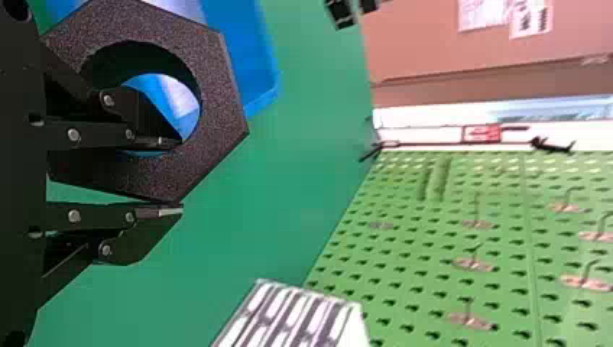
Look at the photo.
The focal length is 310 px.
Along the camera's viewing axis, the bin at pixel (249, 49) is 48.8 centimeters out.
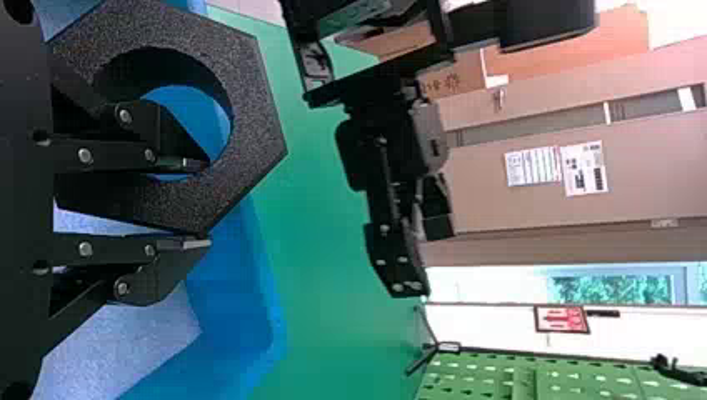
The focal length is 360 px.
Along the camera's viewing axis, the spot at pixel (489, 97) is 231.0 centimeters out.
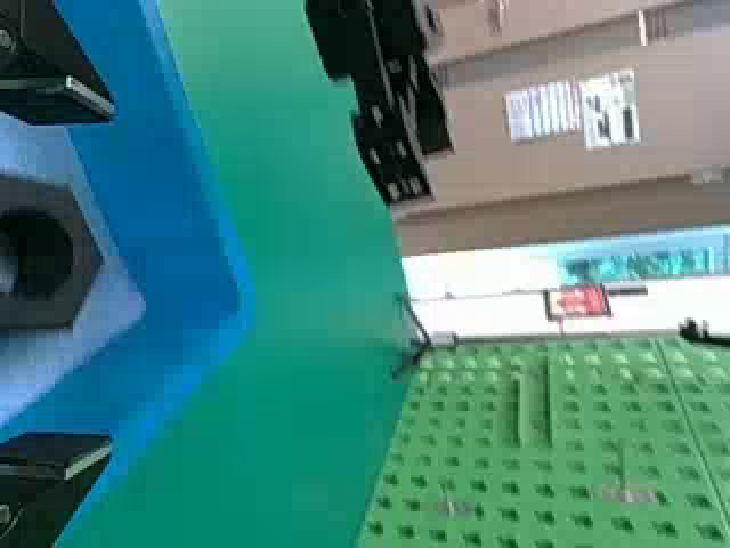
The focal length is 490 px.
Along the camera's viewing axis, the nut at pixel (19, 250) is 29.6 centimeters out.
